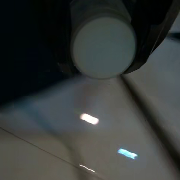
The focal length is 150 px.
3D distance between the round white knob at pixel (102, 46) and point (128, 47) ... 0.012 m
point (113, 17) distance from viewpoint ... 0.065 m
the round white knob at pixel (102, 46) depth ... 0.072 m
